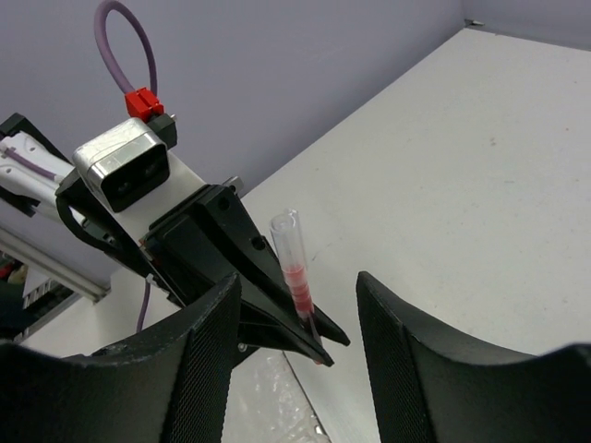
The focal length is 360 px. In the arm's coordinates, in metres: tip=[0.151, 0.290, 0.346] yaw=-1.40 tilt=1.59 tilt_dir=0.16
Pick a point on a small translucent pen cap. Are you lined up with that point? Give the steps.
Small translucent pen cap: pixel (286, 228)
Where the gripper would land if lowered vertically: (439, 435)
Offset right in the picture ≈ 0.000 m
Offset up in the picture ≈ 0.013 m
Picture right, in the arm's axes = (cos(yaw), sin(yaw)) = (cos(-1.40), sin(-1.40)) = (0.170, -0.985)
Picture up, in the arm's axes = (-sin(yaw), cos(yaw)) = (0.985, 0.170)
Move = offset right * picture right + offset up * picture up = 0.000 * (0.170, -0.985) + 0.013 * (0.985, 0.170) = (0.013, 0.002) m
New position = tip + move = (0.151, 0.290) + (0.013, 0.002) = (0.164, 0.292) m
Distance to move = sqrt(0.013^2 + 0.002^2) = 0.013 m
Lined up (within 0.02 m)? 0.013 < 0.02, so yes
